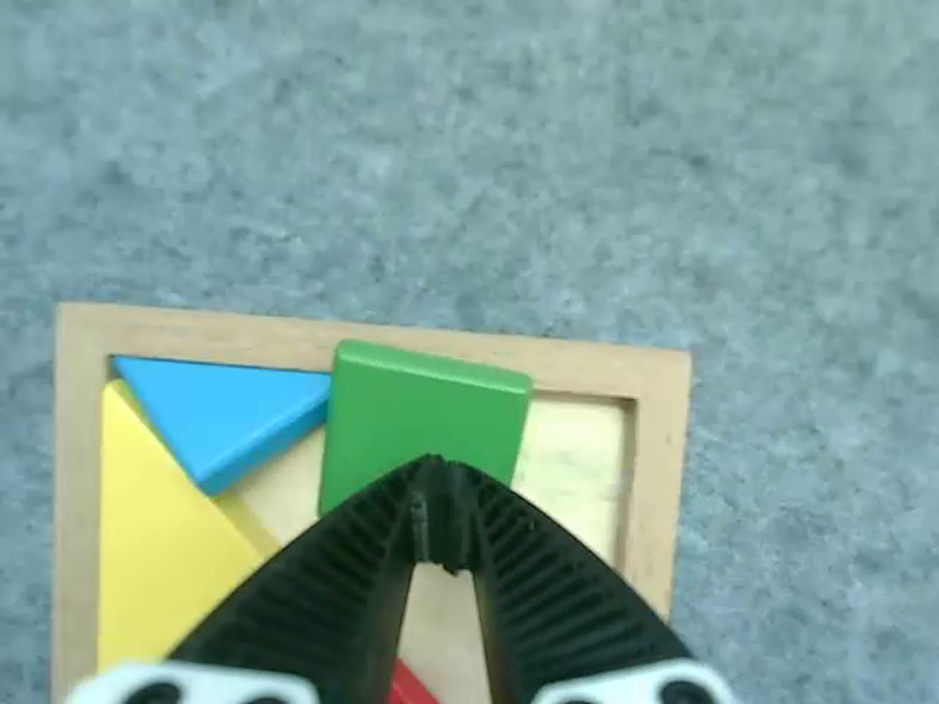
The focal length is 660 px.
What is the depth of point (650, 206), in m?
0.129
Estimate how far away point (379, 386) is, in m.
0.122
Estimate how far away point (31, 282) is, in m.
0.141
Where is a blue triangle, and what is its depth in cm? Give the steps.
Location: (220, 409)
Endpoints: (211, 495), (221, 364)
Span in the image = √((221 − 211)² + (495 − 364)²) = 131 px
Physical span ≈ 2.5 cm
Depth = focal length × physical span ÷ span in the image = 660 × 2.5 ÷ 131 = 12.6 cm
